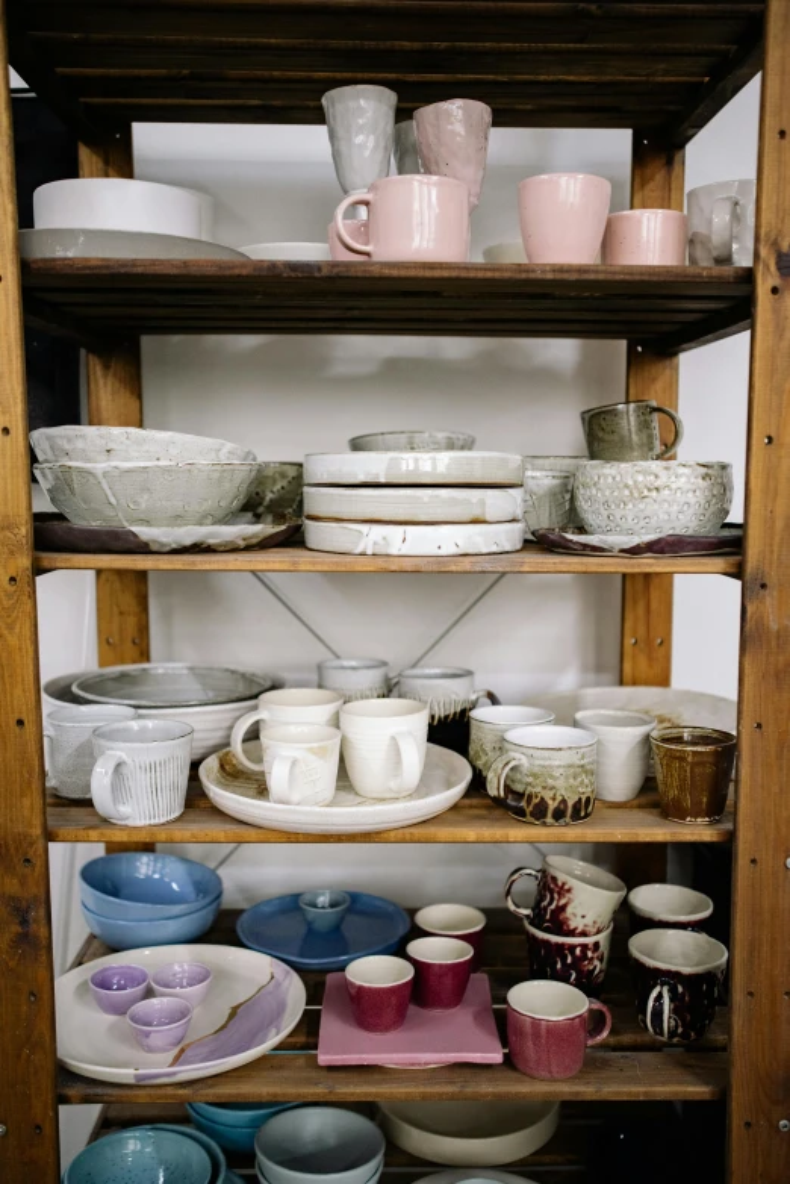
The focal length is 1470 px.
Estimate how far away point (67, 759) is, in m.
1.385
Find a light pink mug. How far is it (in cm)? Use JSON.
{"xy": [412, 220], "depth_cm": 127.8}
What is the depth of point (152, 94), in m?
1.487
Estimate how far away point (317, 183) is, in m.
1.648
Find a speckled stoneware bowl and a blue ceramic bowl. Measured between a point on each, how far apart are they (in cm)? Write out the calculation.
Speckled stoneware bowl: pixel (653, 495), depth ≈ 132.2 cm
Blue ceramic bowl: pixel (147, 886), depth ≈ 161.6 cm
Offset in the image plane ≈ 65.1 cm
Depth offset = 161.6 − 132.2 = 29.4 cm
Straight-line distance = √(offset in the image plane² + depth offset²) = √(65.1² + 29.4²) = 71.4 cm
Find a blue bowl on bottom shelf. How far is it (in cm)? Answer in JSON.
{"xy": [152, 928], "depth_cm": 152.8}
